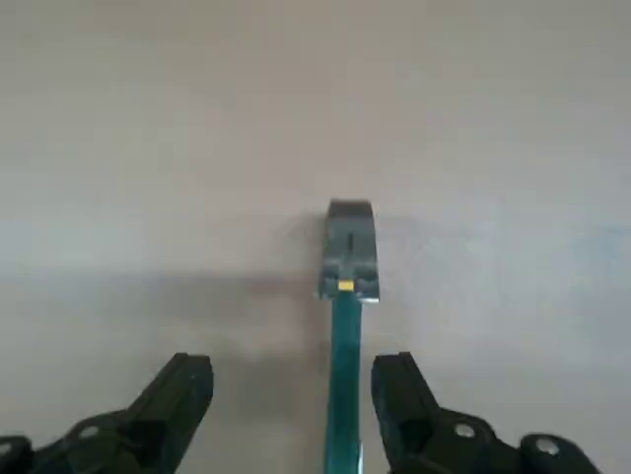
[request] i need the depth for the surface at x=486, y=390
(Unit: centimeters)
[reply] 22.9 cm
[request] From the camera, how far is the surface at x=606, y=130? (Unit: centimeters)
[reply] 24.2 cm
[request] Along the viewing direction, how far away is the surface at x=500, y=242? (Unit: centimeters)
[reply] 23.7 cm
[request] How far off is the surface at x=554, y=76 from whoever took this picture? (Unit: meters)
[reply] 0.246 m
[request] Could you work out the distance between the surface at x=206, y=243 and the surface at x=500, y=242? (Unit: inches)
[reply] 7.3 in
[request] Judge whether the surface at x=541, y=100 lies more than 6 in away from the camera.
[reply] Yes
